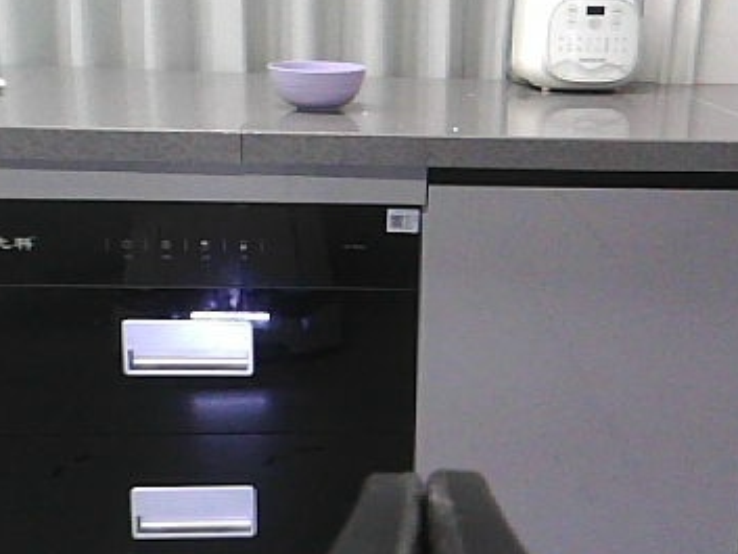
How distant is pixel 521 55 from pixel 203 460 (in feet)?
2.78

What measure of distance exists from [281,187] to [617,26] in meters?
0.68

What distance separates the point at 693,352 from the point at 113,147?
2.583ft

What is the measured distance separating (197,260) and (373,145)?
269 mm

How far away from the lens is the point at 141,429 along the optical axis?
134.5cm

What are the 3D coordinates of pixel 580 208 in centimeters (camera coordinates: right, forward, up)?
(26.8, 130.8, 8.8)

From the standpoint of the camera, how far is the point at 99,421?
52.74 inches

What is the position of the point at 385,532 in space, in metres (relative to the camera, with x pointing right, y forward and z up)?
(0.002, 0.100, -0.025)

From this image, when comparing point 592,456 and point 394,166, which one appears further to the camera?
point 592,456

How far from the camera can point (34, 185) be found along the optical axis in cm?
124.5

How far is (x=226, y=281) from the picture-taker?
1.34 metres

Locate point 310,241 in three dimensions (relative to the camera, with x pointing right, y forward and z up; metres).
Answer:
(-0.073, 1.325, 0.045)

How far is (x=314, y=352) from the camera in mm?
1370

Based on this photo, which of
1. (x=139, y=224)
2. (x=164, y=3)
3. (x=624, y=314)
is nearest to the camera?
(x=139, y=224)

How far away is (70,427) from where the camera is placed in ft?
4.40

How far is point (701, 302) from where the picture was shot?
134.9 centimetres

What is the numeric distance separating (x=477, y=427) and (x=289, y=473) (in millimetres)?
264

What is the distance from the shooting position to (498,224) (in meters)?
1.31

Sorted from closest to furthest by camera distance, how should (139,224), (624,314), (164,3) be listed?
(139,224) < (624,314) < (164,3)

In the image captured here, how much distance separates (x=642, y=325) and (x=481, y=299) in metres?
0.22

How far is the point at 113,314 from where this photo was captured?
51.00 inches

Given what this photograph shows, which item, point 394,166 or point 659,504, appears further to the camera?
point 659,504

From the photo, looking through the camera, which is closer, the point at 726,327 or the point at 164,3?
the point at 726,327
